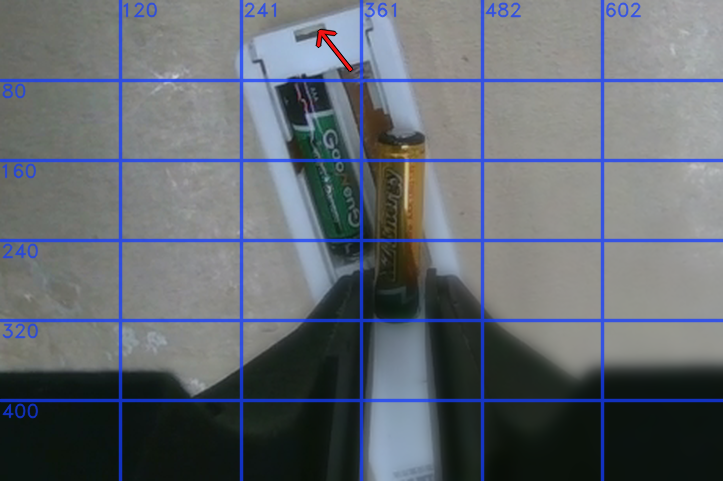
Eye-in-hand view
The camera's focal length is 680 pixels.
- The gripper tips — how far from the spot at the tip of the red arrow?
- Roughly 54 mm
